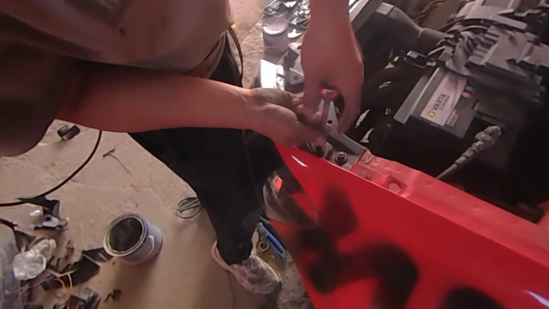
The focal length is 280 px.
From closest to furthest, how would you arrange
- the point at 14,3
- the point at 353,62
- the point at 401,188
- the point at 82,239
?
the point at 14,3 → the point at 353,62 → the point at 401,188 → the point at 82,239

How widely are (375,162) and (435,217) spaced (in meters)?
0.14

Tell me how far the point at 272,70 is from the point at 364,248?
17.70 inches

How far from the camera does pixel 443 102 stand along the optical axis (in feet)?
1.50

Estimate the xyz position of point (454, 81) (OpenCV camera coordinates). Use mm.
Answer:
(312, -127, 480)

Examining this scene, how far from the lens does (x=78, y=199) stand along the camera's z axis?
1.26m

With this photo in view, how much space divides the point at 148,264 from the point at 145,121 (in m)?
0.95

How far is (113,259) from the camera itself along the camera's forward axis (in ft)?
3.64

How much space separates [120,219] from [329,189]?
3.064ft

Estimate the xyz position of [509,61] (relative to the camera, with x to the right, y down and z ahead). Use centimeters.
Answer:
(39.3, -15.6, 46.3)

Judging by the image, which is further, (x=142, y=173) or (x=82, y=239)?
(x=142, y=173)

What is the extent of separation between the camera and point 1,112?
0.23 m

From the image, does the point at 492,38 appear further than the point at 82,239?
No

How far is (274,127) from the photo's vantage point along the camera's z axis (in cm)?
38.0

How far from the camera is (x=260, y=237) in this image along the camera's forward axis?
114.7 centimetres

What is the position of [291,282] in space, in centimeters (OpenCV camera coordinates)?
(6.4, 49.0, 105.9)

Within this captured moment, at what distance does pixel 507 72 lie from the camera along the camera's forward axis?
454mm

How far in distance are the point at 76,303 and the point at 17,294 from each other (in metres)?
0.22

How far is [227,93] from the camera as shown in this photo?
1.233 feet

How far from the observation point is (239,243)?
0.83 meters

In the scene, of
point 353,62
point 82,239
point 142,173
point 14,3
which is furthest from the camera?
point 142,173

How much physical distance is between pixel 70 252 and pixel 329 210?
1.20 meters

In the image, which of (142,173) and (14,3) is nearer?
(14,3)
